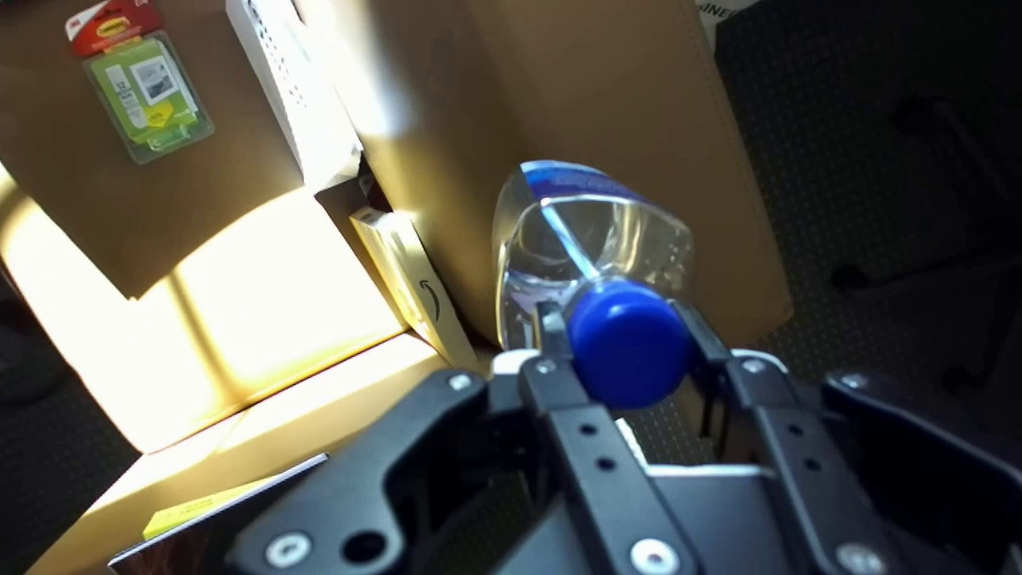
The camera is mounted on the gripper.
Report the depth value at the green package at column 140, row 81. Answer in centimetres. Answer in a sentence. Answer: The depth of the green package at column 140, row 81 is 65.6 centimetres.
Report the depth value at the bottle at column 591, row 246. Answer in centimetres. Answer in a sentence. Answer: The depth of the bottle at column 591, row 246 is 18.2 centimetres.
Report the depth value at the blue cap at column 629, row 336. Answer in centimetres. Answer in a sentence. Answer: The depth of the blue cap at column 629, row 336 is 14.6 centimetres.
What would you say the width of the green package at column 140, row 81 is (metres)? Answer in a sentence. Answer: In reality, the green package at column 140, row 81 is 0.093 metres wide.
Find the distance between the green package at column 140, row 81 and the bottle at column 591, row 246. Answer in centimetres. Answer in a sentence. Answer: The green package at column 140, row 81 and the bottle at column 591, row 246 sit about 68.5 centimetres from each other.
